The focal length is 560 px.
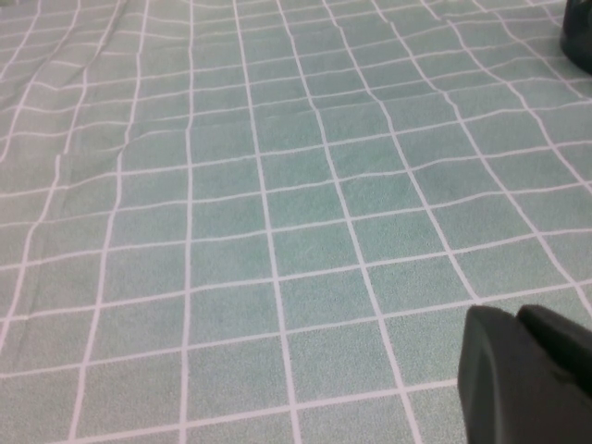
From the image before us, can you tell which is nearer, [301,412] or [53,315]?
[301,412]

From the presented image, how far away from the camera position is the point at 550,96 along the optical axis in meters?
0.404

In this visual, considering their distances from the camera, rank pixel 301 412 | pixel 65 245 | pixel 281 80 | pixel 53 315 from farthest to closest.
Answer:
pixel 281 80 → pixel 65 245 → pixel 53 315 → pixel 301 412

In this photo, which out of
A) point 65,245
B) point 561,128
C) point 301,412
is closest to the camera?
point 301,412

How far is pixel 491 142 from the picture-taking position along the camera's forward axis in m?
0.370

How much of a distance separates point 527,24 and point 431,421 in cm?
40.4

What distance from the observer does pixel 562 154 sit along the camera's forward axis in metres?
0.353

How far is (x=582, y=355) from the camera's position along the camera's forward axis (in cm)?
8.9

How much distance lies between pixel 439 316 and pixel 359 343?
4.2 cm

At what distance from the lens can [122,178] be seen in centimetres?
37.3

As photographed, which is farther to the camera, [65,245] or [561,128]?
[561,128]

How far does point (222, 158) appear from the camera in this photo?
384 mm

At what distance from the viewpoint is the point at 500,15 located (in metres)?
0.518

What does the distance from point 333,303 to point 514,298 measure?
88 millimetres

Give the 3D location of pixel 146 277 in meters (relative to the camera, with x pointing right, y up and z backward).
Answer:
(-0.079, -0.026, -0.305)

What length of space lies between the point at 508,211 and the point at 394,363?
0.125 m

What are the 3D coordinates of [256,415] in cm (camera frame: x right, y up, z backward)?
(-1.5, -7.9, -23.9)

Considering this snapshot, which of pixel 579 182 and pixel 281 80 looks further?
pixel 281 80

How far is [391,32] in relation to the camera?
51.3cm

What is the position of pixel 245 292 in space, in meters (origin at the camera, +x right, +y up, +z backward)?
(-0.024, -0.033, -0.291)

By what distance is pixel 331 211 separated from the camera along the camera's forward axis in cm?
33.4

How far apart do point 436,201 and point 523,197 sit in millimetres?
49

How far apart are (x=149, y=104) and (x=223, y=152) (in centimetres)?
9.8
